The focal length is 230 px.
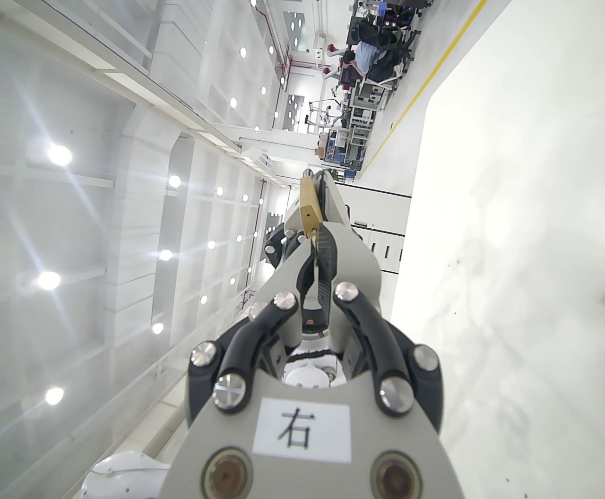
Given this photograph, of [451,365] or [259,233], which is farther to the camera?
[259,233]

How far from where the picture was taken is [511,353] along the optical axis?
0.665 ft

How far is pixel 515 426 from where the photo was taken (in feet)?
0.591

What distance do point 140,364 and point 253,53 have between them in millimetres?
7625

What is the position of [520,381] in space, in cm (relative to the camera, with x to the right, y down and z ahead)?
(18.7, 12.8, 18.7)

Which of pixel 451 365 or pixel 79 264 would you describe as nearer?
pixel 451 365

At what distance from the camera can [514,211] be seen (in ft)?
0.744

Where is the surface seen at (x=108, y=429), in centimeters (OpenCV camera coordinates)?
(-359.1, 343.2, 350.5)

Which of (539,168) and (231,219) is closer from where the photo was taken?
(539,168)

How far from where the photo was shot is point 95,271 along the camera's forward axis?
329.7cm

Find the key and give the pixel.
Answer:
[313,250]

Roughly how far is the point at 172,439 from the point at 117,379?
1.855 metres

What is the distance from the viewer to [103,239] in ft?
11.036

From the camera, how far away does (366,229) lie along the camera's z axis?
1792mm

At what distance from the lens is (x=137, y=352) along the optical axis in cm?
405.8

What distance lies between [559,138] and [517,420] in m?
0.250

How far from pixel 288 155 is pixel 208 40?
111.72 inches

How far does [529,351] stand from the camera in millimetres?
184
